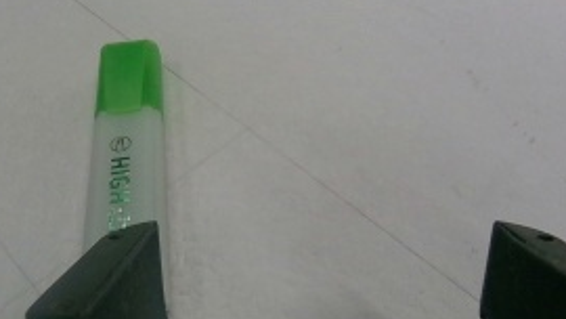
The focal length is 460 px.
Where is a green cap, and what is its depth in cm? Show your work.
Pixel: (131, 74)
Edges: (99, 76), (160, 76)
Size in pixels = 160 - 99 = 61 px
True size ≈ 2.3 cm
Distance from the camera = focal length · true size / size in pixels = 460 · 2.3 / 61 = 17.3 cm
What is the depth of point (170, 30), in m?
0.210
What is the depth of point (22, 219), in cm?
15.8
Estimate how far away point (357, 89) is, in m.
0.190
